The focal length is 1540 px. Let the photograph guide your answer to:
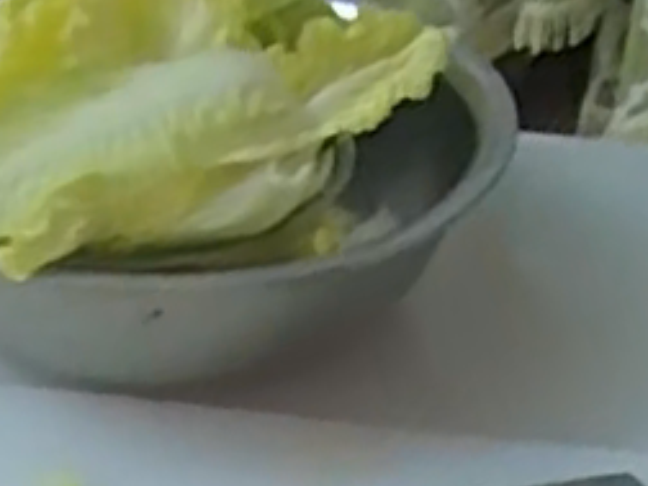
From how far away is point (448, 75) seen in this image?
28.76 inches

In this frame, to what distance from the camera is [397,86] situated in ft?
2.423

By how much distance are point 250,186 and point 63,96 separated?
0.108 meters

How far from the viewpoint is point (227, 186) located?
67.6cm

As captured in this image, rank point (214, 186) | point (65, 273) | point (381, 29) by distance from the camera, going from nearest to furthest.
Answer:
point (65, 273), point (214, 186), point (381, 29)

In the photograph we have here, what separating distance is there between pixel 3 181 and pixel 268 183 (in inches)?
4.44

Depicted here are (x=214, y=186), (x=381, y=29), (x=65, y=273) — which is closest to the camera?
(x=65, y=273)

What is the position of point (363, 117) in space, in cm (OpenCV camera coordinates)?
(1.8, -5.9, 72.6)

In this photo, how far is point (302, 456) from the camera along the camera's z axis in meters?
0.647

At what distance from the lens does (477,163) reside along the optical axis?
68.0 cm

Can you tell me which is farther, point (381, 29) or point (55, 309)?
point (381, 29)

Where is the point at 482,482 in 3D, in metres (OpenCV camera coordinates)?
(0.064, 0.097, 0.627)

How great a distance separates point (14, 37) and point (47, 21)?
20mm

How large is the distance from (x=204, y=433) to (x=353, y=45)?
212 millimetres

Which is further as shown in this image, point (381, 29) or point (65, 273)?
point (381, 29)

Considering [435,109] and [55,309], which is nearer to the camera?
[55,309]

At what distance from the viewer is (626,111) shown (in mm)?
1597

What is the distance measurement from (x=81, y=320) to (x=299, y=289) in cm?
9.1

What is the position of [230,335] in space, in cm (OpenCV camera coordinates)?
(-3.9, 3.9, 63.9)

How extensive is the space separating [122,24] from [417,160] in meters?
0.157

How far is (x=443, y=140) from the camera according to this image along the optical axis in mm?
737

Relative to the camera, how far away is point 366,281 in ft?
2.142

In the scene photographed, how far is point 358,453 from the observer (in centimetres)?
64.5
